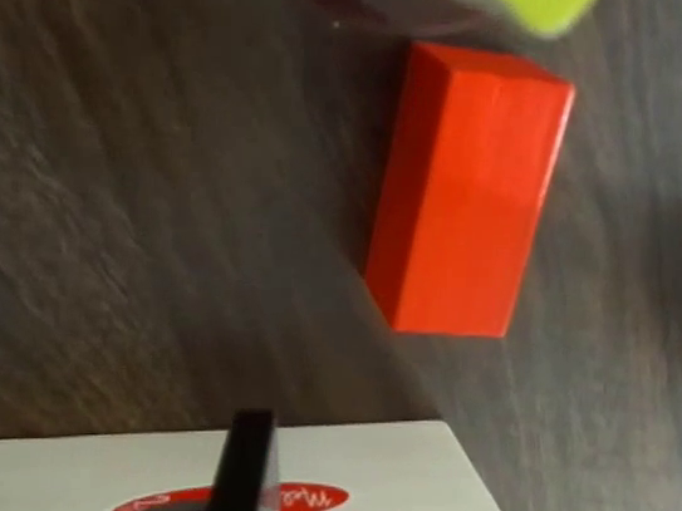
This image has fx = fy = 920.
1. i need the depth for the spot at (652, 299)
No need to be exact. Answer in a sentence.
From where the picture was taken, the spot at (652, 299) is about 0.26 m away.
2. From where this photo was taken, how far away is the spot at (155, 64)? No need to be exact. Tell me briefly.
The depth of the spot at (155, 64) is 0.20 m.
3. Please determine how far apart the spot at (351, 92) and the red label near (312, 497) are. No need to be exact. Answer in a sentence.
In the real scene, the spot at (351, 92) and the red label near (312, 497) are separated by 0.10 m, point to point.
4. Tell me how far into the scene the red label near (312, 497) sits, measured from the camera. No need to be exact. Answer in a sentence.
Measured from the camera, the red label near (312, 497) is 0.22 m away.
